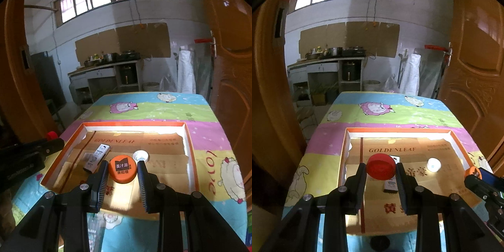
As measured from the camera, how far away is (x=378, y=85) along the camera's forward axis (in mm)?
1846

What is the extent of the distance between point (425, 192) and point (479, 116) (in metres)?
0.754

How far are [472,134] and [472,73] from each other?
0.418m

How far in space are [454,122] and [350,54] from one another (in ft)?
4.874

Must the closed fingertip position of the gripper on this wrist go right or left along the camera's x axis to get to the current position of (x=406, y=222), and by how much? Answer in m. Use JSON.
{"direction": "right", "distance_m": 0.042}

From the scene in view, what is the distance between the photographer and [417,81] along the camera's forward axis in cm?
136.6

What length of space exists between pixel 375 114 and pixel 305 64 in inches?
63.13

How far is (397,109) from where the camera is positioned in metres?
0.443

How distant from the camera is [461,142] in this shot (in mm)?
320

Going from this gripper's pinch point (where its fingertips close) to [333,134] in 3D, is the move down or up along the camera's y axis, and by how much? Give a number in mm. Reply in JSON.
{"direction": "up", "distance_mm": 24}

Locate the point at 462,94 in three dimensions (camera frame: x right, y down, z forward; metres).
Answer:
(0.627, -0.256, 0.706)

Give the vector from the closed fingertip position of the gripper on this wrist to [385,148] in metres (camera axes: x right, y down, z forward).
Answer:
(0.014, 0.007, 0.150)

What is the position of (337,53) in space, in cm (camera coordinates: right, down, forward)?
(-56.9, -103.1, 139.3)

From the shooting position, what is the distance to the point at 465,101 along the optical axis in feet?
2.223

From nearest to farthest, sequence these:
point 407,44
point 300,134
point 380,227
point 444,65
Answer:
point 380,227, point 300,134, point 444,65, point 407,44

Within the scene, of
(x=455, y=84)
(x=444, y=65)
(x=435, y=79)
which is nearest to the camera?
(x=455, y=84)

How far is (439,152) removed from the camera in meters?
0.270

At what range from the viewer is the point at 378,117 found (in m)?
0.389

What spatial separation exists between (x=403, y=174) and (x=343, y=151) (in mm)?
165

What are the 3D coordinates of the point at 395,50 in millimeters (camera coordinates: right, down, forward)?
(301, -1314, 1763)

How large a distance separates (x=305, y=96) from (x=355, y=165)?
77.62 inches

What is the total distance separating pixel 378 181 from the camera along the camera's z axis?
0.203 metres

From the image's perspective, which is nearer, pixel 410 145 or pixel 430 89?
pixel 410 145

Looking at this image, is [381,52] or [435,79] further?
[381,52]

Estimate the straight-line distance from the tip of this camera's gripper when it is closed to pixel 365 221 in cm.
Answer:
11.0

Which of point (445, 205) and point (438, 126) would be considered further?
point (438, 126)

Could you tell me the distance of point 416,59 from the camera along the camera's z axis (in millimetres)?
1199
